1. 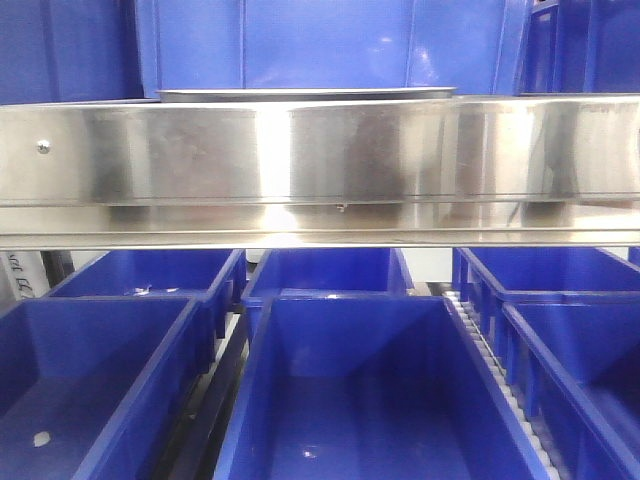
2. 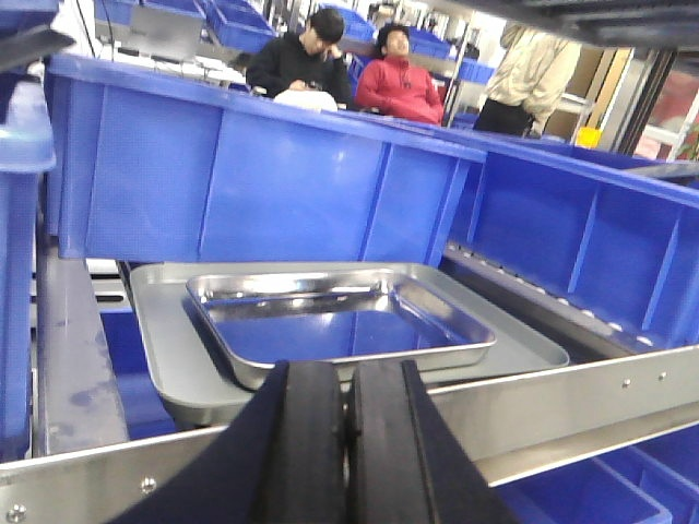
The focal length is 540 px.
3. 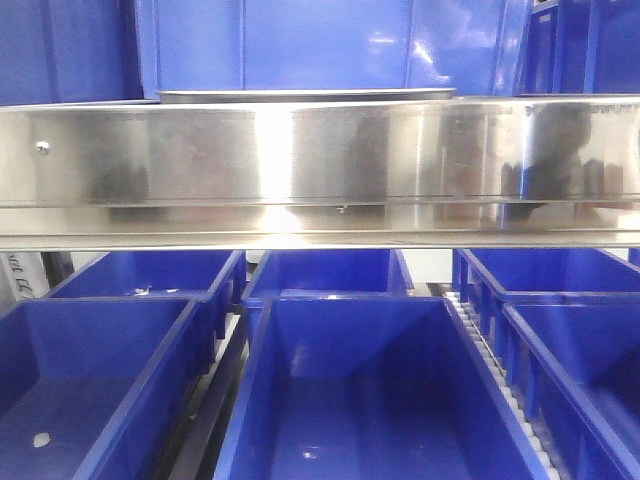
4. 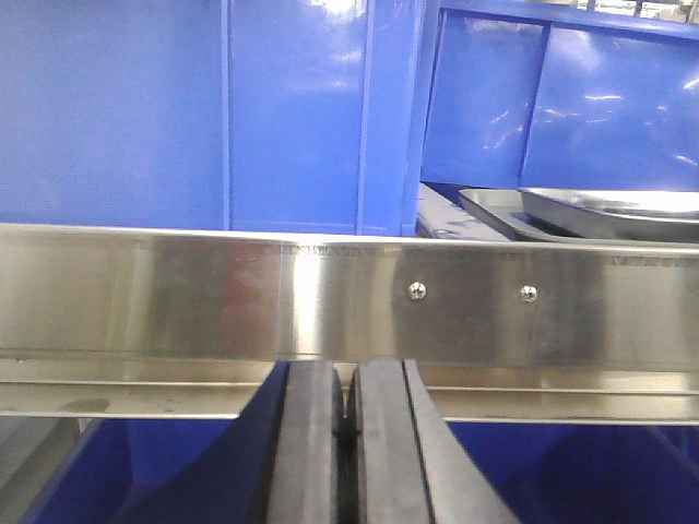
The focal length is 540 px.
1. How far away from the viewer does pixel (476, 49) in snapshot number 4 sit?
Roughly 52.4 cm.
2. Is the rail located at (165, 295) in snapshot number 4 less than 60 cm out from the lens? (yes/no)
Yes.
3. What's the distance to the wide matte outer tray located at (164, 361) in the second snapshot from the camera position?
37.3 cm.
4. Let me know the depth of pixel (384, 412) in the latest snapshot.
Approximately 9.3 cm.
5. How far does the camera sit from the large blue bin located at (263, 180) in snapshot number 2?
It's 54.4 cm away.
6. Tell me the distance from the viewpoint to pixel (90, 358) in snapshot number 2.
About 34.5 cm.
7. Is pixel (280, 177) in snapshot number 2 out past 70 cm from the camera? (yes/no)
No.
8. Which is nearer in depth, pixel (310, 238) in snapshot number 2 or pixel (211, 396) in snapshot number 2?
Pixel (211, 396) in snapshot number 2 is the nearer one.
